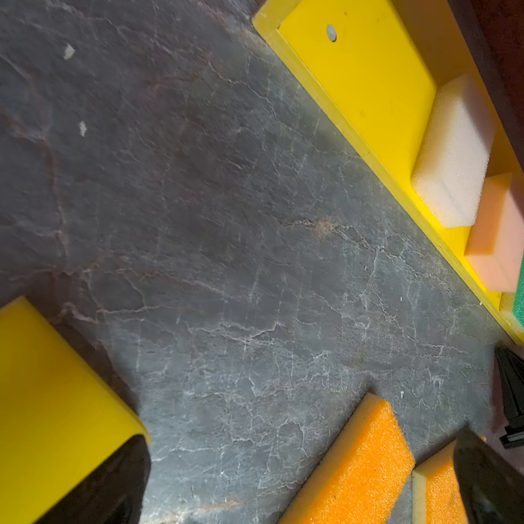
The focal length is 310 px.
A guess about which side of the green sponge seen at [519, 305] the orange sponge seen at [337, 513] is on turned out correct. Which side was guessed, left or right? left
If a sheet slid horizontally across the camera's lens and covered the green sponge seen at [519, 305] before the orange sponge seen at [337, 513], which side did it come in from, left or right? right
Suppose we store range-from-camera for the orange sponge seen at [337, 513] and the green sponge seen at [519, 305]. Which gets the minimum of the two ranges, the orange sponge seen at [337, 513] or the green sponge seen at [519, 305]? the orange sponge
